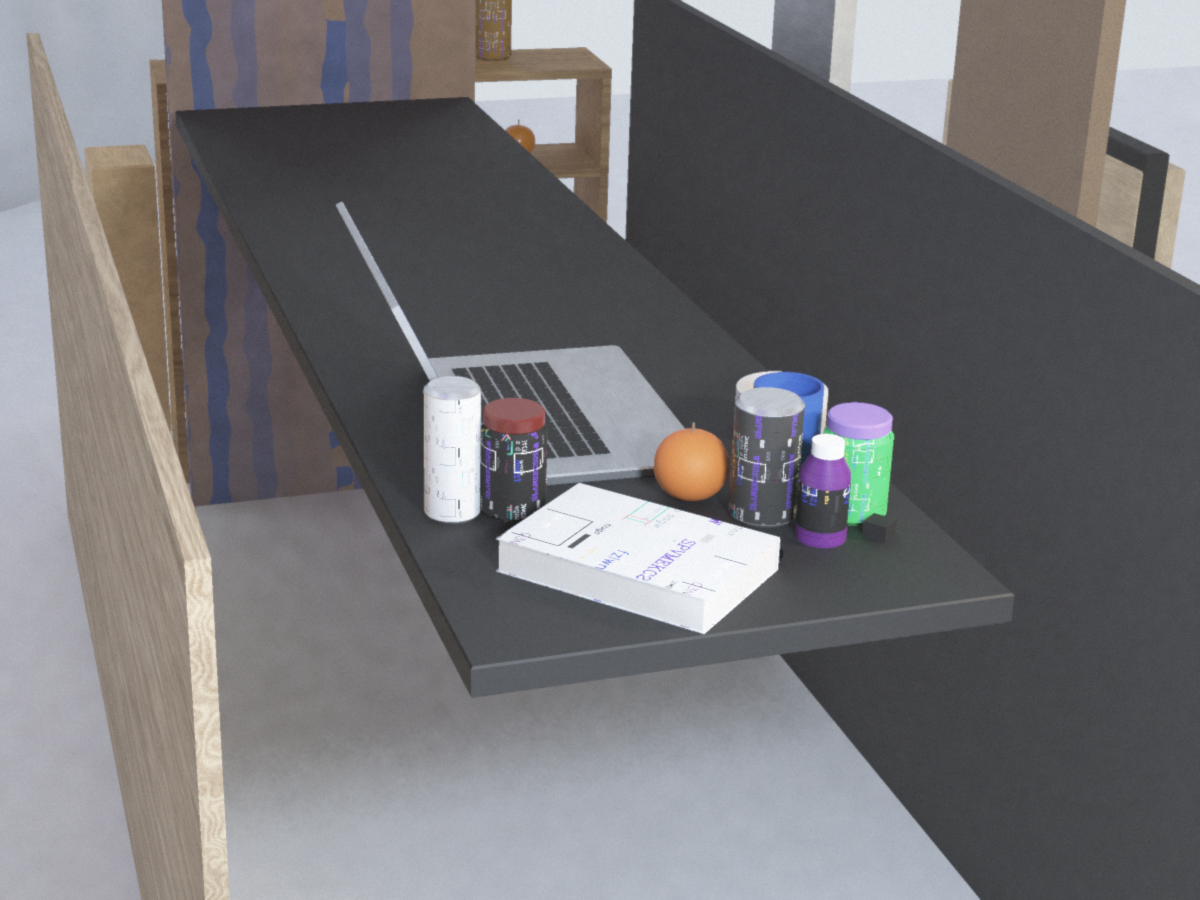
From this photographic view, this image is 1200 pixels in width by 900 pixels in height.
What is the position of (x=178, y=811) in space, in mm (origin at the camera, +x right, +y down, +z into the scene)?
(-384, 330, 1806)

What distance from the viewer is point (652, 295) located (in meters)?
2.515

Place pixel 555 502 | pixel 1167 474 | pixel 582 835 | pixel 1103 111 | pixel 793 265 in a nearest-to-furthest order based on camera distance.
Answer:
pixel 555 502
pixel 1167 474
pixel 582 835
pixel 793 265
pixel 1103 111

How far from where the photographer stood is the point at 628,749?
288.9 cm

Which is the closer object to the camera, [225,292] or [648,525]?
[648,525]

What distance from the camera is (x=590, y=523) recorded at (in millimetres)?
1820

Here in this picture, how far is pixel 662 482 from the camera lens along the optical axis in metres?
1.932

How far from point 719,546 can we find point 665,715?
4.050ft

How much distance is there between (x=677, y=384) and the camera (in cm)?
223.6

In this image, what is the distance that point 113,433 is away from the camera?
2.141 m

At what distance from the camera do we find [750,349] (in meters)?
3.147

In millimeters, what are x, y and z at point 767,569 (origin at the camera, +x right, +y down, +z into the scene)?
(152, 109, 1803)

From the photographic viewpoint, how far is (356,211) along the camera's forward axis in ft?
9.223

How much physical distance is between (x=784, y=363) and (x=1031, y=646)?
77.3cm

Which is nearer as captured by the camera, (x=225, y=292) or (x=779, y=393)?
(x=779, y=393)

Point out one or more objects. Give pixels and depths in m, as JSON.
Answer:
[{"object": "bottle", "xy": [824, 494], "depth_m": 1.841}]

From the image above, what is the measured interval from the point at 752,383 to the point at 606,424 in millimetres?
167

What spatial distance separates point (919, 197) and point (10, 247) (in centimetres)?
304.9
